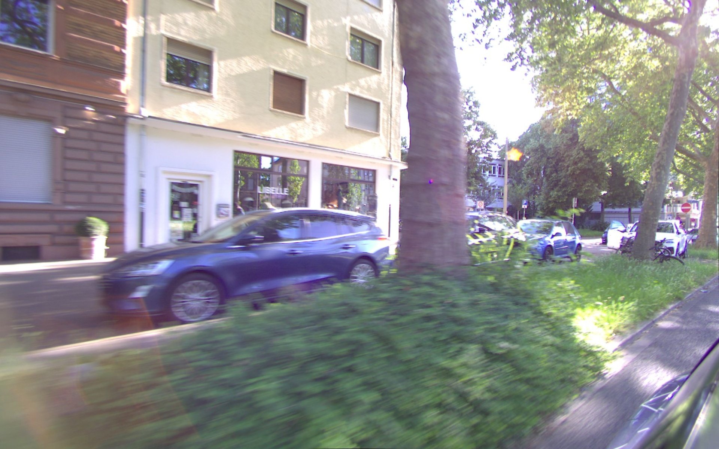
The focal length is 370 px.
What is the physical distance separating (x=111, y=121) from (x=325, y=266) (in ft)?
29.5

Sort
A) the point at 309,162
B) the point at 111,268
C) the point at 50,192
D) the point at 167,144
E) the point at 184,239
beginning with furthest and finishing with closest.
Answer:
1. the point at 309,162
2. the point at 167,144
3. the point at 50,192
4. the point at 184,239
5. the point at 111,268

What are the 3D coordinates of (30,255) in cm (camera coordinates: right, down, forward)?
(-863, 91, 988)

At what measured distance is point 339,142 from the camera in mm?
16297

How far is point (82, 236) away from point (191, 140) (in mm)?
4221

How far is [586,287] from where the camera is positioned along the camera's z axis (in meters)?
6.48

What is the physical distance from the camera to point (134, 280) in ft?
13.9

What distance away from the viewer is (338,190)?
55.0ft

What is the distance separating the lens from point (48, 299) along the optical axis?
585 centimetres

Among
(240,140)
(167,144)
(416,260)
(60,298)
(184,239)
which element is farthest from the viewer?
(240,140)

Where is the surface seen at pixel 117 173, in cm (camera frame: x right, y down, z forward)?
(-700, -133, 1095)

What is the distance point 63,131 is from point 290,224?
333 inches

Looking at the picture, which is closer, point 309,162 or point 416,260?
point 416,260

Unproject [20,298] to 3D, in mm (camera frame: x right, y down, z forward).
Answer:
(-5217, 1176, 5805)

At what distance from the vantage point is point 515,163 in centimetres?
6107

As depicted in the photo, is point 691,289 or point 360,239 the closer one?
point 360,239

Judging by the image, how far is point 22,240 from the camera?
959 cm

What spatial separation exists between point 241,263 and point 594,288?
605 cm

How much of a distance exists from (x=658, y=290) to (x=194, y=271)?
7331 mm

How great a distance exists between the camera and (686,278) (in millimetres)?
8487

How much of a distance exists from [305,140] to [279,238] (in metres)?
10.5

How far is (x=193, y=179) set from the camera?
12673 mm

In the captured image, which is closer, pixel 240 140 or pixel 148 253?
pixel 148 253
